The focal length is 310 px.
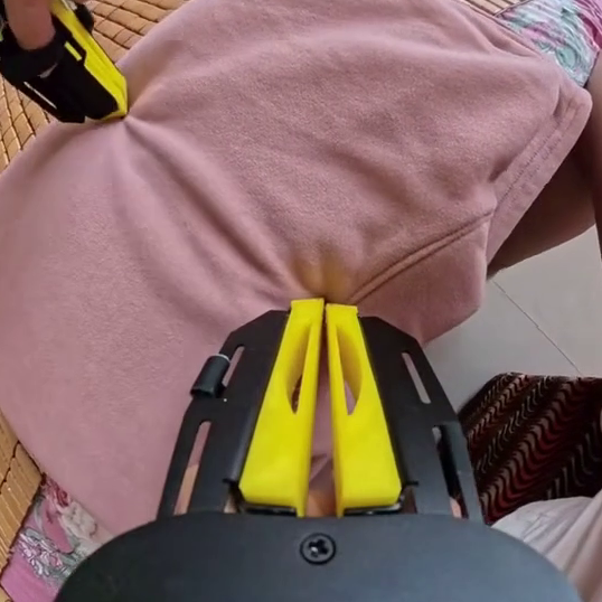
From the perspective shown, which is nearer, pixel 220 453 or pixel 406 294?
pixel 220 453

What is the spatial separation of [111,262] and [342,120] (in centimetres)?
13.2

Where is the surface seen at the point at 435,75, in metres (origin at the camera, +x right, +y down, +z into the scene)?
(0.064, -0.112, 0.122)

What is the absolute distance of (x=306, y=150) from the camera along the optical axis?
0.135 m

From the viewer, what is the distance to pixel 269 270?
139mm

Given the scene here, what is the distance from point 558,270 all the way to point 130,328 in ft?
2.565

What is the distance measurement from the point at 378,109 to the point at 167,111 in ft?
0.365

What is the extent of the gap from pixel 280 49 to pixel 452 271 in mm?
143

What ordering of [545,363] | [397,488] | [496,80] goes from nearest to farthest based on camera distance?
[397,488] < [496,80] < [545,363]

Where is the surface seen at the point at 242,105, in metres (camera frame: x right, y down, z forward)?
(-0.031, -0.097, 0.138)

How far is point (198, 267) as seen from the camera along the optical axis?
0.140m

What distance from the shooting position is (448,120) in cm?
12.5

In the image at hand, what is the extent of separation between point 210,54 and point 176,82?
2.5cm

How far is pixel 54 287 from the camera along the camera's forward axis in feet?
0.471

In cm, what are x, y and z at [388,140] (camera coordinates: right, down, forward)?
(3.9, -7.4, 12.9)

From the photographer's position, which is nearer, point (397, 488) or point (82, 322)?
point (397, 488)

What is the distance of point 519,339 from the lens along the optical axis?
0.539 metres

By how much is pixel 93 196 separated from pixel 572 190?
0.399 metres

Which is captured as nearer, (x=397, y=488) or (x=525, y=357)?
(x=397, y=488)

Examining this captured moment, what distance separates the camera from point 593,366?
19.99 inches

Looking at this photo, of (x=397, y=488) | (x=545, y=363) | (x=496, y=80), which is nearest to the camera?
(x=397, y=488)

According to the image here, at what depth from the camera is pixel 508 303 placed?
553mm

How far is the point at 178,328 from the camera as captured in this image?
0.462 ft
